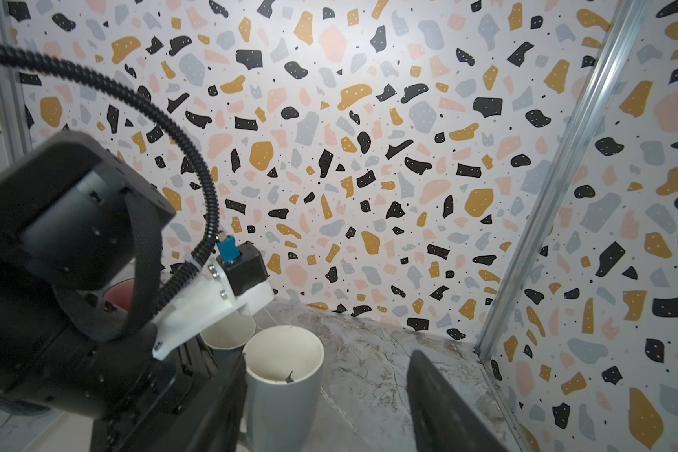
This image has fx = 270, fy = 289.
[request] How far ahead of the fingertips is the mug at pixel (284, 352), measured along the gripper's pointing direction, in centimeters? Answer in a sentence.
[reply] Looking down the gripper's axis, the fingertips are behind the mug at pixel (284, 352) by 14.2 cm.
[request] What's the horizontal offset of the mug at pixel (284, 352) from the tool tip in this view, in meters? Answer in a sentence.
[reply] I need to move sideways to line up with the mug at pixel (284, 352), and the move is 0.046 m left.
